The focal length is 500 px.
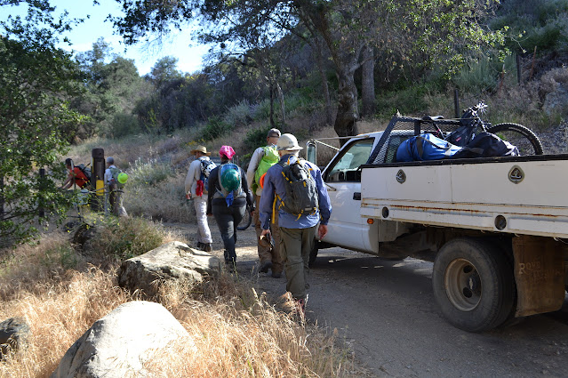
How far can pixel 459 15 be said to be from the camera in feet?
39.7

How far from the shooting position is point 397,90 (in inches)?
834

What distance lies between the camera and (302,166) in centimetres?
522

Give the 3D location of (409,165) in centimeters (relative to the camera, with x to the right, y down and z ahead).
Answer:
(130, -24, 520)

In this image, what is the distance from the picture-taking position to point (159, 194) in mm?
15738

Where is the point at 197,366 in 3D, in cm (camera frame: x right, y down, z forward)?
(-61, 126, 355)

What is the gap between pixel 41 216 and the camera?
858cm

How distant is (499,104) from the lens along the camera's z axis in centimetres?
1459

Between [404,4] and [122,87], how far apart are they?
39.2 metres

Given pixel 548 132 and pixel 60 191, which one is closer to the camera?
pixel 60 191

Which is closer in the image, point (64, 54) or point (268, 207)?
point (268, 207)

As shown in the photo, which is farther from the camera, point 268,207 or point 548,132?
point 548,132

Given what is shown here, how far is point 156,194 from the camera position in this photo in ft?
52.2

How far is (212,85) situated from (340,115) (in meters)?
19.3

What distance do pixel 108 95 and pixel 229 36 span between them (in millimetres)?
27184

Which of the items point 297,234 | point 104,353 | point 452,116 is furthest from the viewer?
point 452,116

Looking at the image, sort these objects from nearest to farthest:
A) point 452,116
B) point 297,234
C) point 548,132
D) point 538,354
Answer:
point 538,354 → point 297,234 → point 548,132 → point 452,116

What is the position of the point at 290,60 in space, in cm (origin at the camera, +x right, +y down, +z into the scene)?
(32, -658, 2571)

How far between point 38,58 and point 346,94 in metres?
7.69

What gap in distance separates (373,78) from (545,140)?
35.8ft

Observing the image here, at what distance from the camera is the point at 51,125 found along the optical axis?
860cm

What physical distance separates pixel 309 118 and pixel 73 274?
15.9m

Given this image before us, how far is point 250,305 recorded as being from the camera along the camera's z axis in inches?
210
